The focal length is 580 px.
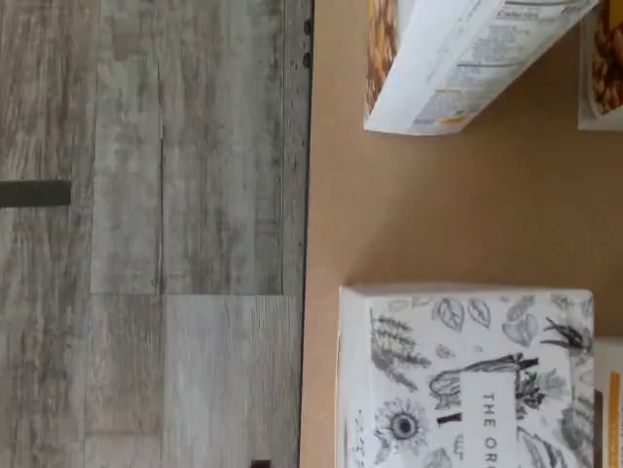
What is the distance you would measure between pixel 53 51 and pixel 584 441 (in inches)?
16.52

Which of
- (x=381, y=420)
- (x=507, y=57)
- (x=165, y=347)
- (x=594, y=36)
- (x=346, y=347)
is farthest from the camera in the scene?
(x=165, y=347)

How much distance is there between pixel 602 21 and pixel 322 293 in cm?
21.3

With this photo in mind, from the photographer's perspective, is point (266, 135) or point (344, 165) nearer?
point (344, 165)

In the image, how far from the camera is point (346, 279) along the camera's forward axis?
13.56 inches

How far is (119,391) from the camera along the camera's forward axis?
41.0 centimetres

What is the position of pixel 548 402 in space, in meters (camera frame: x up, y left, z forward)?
(-0.042, -0.062, 0.159)

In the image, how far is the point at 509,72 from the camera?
24.1cm

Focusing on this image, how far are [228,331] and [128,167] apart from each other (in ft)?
0.450

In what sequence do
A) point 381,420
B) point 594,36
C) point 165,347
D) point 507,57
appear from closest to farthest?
point 381,420 → point 507,57 → point 594,36 → point 165,347

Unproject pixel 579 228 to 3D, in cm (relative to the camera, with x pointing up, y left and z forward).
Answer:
(0.9, -15.3, 34.9)

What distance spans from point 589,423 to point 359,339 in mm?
68

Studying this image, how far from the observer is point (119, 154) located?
16.55 inches

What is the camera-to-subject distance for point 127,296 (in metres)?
0.414

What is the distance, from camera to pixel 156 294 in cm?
41.5

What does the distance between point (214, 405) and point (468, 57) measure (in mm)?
293

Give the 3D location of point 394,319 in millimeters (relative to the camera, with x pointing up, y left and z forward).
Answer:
(-21, -21, 164)

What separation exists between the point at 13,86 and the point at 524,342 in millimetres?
404

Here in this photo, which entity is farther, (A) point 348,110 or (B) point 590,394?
(A) point 348,110

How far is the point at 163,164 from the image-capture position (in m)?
0.421

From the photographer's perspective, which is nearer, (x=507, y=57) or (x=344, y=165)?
(x=507, y=57)

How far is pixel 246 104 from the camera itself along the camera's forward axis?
425 millimetres

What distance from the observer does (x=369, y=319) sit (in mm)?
165
